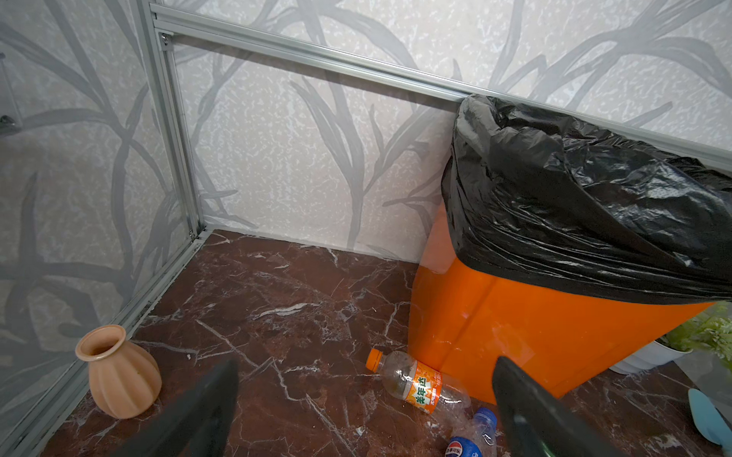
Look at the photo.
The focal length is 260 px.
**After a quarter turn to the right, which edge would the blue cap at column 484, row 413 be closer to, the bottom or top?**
bottom

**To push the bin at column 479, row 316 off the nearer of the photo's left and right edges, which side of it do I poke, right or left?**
left

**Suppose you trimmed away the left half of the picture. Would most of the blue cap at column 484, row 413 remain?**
yes

